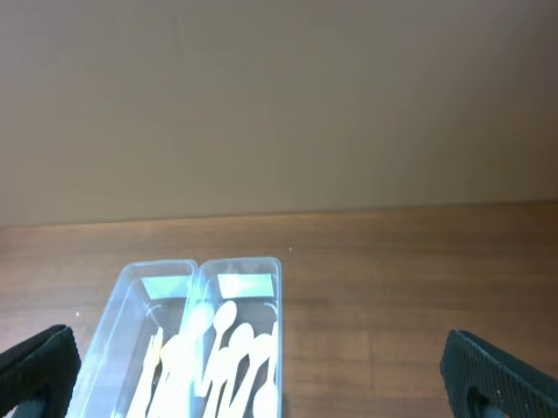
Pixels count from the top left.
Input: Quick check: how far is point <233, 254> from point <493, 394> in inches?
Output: About 26.8 inches apart.
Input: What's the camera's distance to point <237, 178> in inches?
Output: Looks like 30.0 inches.
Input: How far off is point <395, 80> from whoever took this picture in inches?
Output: 24.0 inches.
